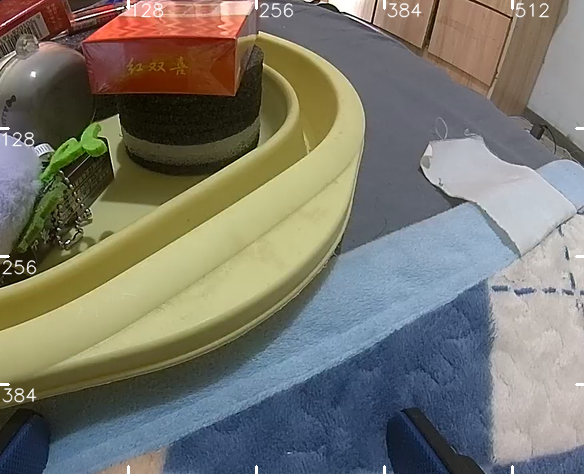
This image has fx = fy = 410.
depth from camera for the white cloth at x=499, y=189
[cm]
17.7 centimeters
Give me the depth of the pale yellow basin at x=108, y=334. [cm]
8.2 centimeters
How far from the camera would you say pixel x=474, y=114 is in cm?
23.9 centimeters
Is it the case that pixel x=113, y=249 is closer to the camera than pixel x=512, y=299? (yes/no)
yes
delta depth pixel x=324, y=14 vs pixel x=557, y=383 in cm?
22.6 centimeters
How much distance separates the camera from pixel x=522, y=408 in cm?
11.4 centimeters
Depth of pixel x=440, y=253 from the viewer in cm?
14.2 centimeters
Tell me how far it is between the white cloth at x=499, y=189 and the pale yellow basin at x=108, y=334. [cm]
17.5 centimeters
